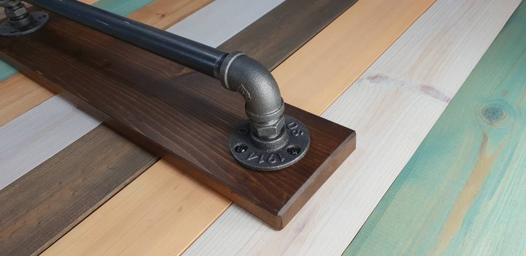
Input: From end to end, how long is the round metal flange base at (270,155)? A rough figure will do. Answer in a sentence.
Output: The overall length of the round metal flange base at (270,155) works out to 7 cm.
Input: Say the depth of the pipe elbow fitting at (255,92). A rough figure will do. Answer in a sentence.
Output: From the look of it, the pipe elbow fitting at (255,92) is 67 cm from the camera.
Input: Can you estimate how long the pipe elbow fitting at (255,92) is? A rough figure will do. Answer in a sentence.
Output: The longest visible dimension of the pipe elbow fitting at (255,92) is 8 cm.
